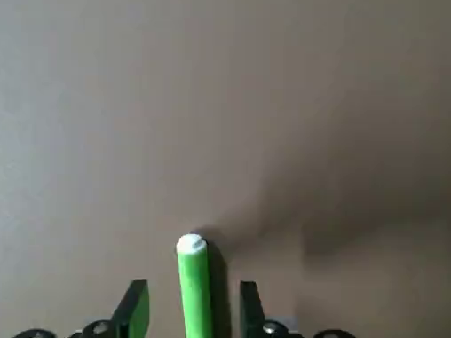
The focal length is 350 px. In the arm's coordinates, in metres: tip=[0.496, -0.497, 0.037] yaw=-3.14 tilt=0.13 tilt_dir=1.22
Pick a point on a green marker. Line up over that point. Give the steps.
Green marker: pixel (193, 298)
Spot straight below the gripper: (198, 276)
Offset right in the image ≈ -0.003 m
Offset up in the image ≈ -0.012 m
Image right, in the arm's axes = (cos(yaw), sin(yaw)) = (cos(-3.14), sin(-3.14)) = (-1.000, -0.002)
Image up, in the arm's axes = (-sin(yaw), cos(yaw)) = (0.002, -1.000)
Move = offset right × image right + offset up × image up = -0.003 × (-1.000, -0.002) + (-0.012) × (0.002, -1.000) = (0.003, 0.012) m
Goal = tip + move = (0.496, -0.497) + (0.003, 0.012) = (0.499, -0.485) m
Length of the move = √(0.003² + 0.012²) = 0.012 m
Lined up before moving (within 0.02 m)? 0.012 < 0.02, so yes
